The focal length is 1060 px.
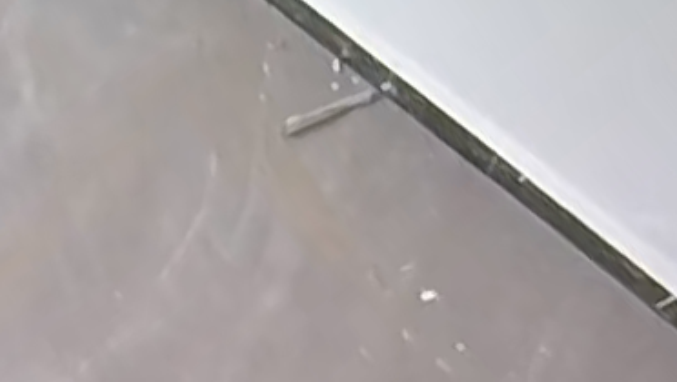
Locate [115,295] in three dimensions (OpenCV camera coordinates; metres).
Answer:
(-0.238, 0.112, 1.128)

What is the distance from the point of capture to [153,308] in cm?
112.9

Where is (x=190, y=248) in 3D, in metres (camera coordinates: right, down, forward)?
(-0.161, 0.062, 1.150)

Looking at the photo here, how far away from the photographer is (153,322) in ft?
3.69

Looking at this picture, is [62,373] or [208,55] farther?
[208,55]

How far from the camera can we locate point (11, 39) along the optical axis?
1240mm

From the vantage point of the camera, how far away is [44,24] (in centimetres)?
124.6

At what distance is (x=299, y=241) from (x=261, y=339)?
11.7 centimetres

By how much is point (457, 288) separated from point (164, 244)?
32.0 centimetres

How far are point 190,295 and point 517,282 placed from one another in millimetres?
351

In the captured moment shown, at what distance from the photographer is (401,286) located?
1.15 metres

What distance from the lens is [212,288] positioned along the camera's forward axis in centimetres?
114.0

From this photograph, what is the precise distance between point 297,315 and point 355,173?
17.6 cm

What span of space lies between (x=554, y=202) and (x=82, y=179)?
0.51 metres

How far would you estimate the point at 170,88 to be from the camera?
1212 millimetres

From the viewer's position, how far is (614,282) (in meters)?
1.14

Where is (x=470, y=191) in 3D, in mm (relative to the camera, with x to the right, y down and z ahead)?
(145, 1, 1176)

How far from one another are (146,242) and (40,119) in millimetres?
196

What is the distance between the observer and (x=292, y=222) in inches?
46.29

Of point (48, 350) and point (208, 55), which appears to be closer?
point (48, 350)
